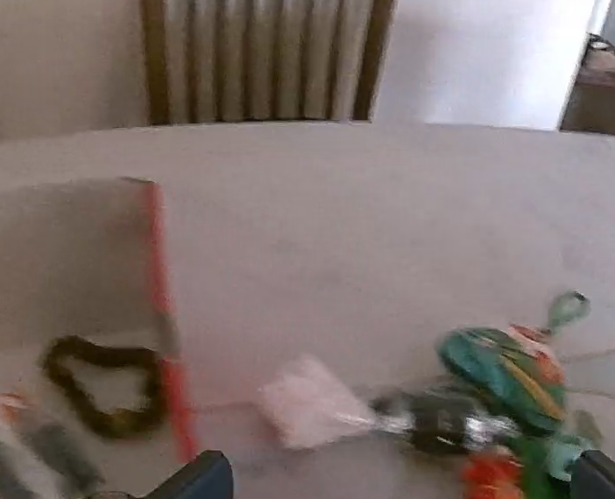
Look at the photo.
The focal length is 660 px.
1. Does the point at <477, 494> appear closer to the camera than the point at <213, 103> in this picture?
Yep
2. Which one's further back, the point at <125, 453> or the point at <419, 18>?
The point at <419, 18>
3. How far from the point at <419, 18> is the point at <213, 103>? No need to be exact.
About 44 cm
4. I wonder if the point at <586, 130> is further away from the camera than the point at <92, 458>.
Yep
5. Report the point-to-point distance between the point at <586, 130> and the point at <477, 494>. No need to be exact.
About 234 cm
